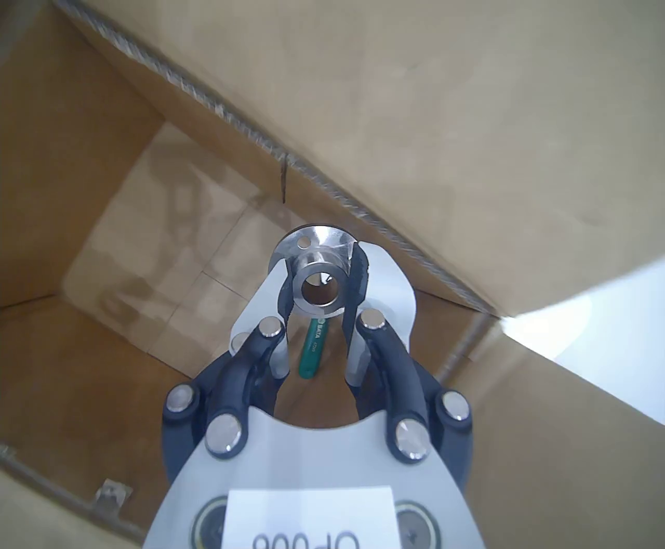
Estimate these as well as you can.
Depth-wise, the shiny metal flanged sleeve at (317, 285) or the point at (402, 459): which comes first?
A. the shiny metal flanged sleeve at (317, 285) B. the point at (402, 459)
B
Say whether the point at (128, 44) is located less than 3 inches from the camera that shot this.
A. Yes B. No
B
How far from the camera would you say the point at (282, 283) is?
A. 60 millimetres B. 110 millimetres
B
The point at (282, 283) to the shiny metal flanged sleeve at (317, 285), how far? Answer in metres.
0.031 metres.
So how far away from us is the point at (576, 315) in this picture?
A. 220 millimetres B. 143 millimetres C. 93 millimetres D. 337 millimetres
D
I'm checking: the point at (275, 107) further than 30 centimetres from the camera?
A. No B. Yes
A
